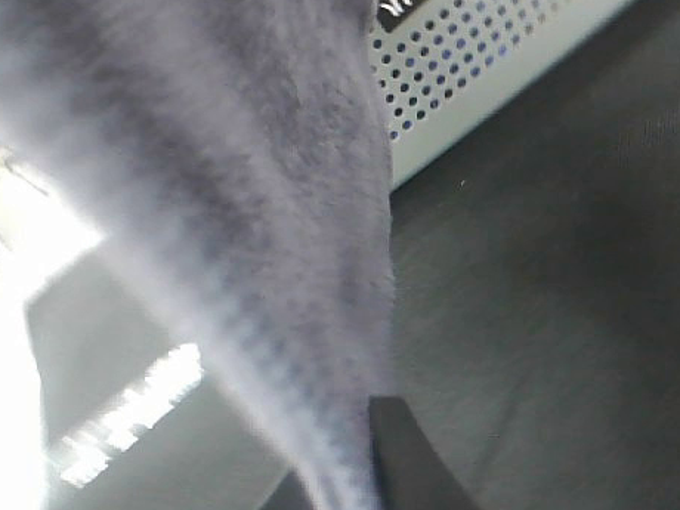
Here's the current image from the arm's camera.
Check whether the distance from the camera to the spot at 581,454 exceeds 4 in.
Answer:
yes
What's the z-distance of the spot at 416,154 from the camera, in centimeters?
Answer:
about 41.2 cm
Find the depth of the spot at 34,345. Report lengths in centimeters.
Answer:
about 62.4 cm
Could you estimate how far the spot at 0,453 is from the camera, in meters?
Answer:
about 0.529 m
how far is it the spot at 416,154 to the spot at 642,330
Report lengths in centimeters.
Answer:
about 18.0 cm
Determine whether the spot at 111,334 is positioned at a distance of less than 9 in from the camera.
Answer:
no
